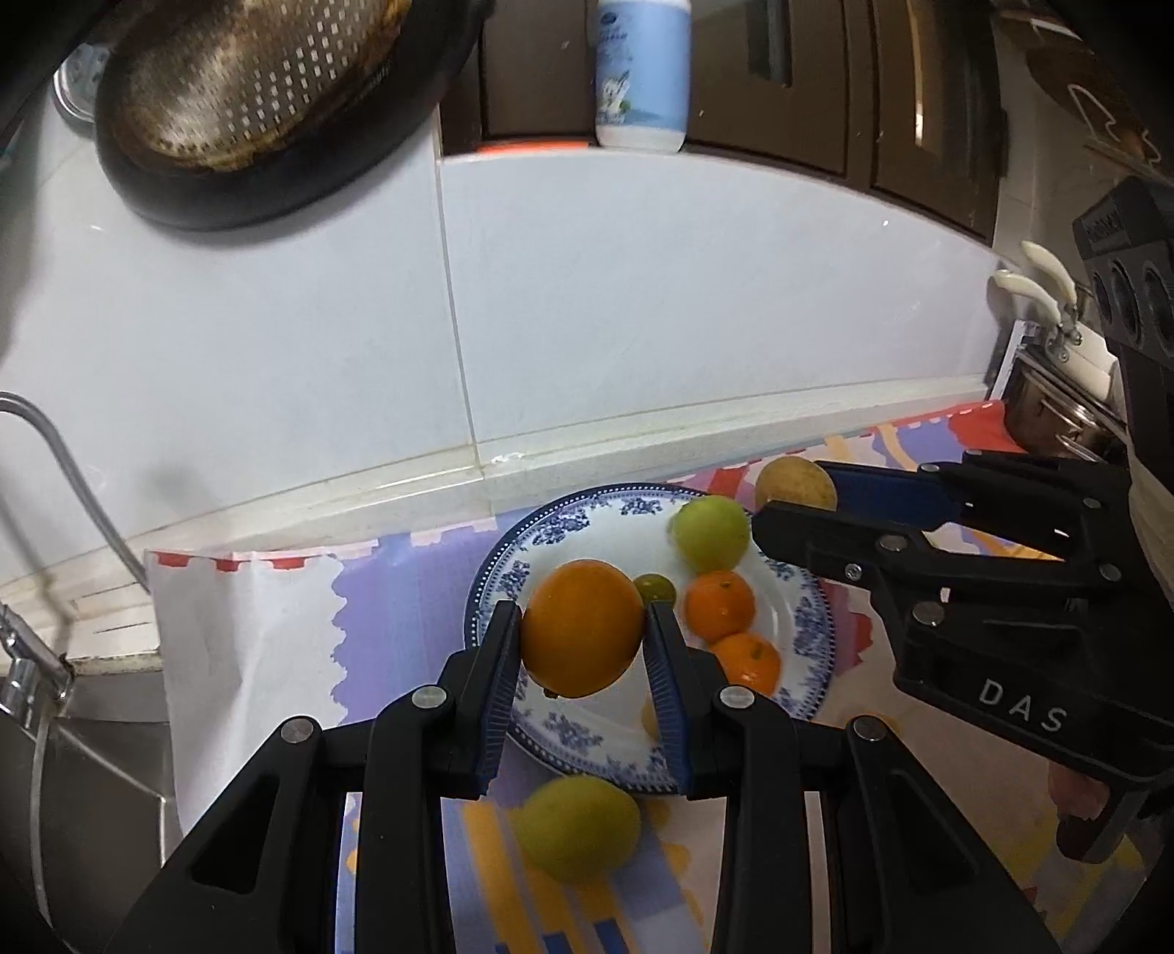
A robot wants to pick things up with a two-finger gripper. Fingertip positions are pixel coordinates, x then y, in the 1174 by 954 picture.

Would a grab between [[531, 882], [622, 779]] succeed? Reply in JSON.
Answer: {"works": true}

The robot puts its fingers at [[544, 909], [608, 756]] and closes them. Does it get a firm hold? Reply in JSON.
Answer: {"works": true}

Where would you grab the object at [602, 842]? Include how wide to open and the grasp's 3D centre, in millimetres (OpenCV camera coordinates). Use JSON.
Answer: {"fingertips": [[497, 845], [662, 812]], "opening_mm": 73, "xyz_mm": [0, 144, 155]}

